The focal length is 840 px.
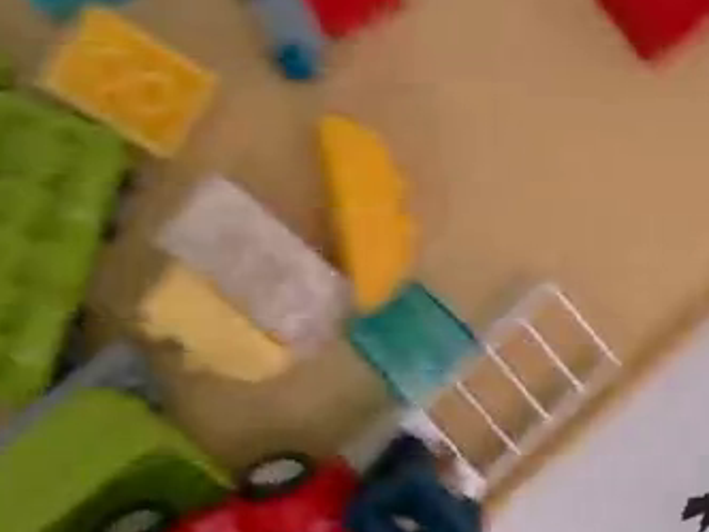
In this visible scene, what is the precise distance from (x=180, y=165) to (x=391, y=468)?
12.8cm

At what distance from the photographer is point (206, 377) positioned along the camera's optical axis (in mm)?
295

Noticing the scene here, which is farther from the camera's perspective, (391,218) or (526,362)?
(526,362)

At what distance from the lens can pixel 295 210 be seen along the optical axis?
30.2 centimetres

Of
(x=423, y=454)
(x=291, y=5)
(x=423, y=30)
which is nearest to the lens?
(x=423, y=454)

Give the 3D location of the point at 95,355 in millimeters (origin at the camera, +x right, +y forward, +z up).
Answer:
(-91, 289, -32)

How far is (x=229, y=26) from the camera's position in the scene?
29.9cm

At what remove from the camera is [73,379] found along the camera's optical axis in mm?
260

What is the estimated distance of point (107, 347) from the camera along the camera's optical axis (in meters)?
0.266

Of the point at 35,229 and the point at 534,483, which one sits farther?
the point at 534,483

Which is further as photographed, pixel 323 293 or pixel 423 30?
pixel 423 30

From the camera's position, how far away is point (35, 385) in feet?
0.842

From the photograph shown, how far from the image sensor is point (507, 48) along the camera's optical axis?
1.034ft

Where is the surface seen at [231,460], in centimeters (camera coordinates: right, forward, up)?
(-4.4, 29.6, -6.9)

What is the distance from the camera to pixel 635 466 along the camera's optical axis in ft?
1.060

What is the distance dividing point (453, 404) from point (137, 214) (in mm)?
130

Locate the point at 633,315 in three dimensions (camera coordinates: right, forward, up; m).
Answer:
(0.105, 0.321, -0.018)

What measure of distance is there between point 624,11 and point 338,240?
14.0 centimetres

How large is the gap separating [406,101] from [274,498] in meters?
0.149

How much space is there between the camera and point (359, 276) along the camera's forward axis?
0.273 m

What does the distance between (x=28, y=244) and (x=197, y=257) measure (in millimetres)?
55

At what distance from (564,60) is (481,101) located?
3.6 centimetres

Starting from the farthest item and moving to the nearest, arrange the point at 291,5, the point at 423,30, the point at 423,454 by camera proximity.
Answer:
the point at 423,30 > the point at 291,5 > the point at 423,454
